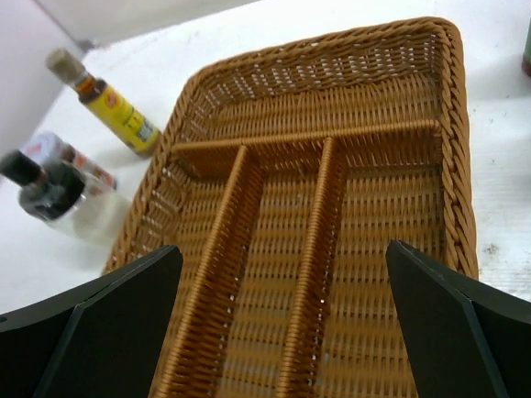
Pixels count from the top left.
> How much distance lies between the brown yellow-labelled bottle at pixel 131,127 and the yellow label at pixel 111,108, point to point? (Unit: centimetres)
Around 3.2 cm.
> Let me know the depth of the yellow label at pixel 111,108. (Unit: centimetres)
Around 41.5 cm.
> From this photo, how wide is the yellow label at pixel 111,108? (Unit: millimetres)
Around 38 mm.
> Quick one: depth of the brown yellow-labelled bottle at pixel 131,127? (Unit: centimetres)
Around 43.9 cm.
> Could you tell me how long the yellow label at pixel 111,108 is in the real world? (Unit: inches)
Around 3.3 in.
